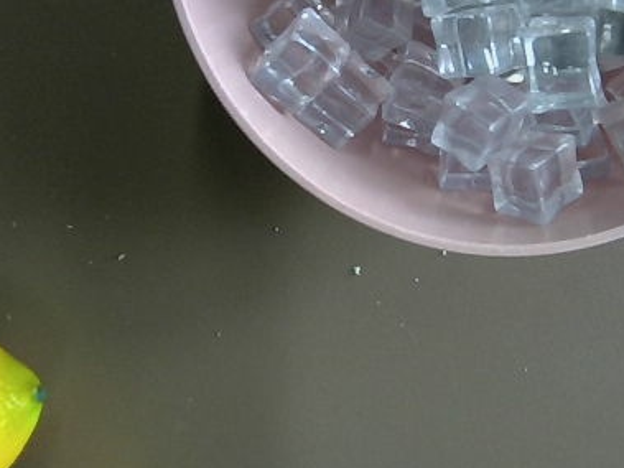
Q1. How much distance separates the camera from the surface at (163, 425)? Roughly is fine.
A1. Roughly 344 millimeters.

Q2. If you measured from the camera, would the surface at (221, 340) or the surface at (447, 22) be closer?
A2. That's the surface at (447, 22).

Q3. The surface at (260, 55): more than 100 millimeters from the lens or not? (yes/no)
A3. yes

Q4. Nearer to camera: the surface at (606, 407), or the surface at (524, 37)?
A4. The surface at (524, 37), it seems.

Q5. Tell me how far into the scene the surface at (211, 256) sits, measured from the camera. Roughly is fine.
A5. I'd estimate 329 millimeters.

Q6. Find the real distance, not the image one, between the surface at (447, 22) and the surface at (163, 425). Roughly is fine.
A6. 215 millimeters or so.

